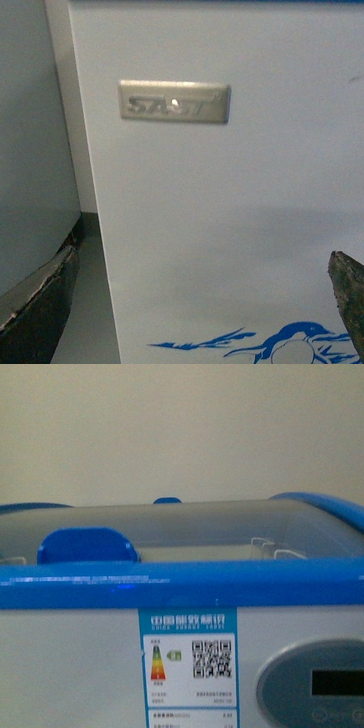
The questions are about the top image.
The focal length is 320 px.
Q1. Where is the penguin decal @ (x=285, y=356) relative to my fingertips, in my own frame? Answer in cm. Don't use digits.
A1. Right eleven centimetres, down twenty-four centimetres, forward twelve centimetres.

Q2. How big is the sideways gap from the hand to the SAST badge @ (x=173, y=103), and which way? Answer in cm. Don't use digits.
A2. Left one centimetre.

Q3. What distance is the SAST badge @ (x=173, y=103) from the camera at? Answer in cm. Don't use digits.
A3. Twenty-one centimetres.

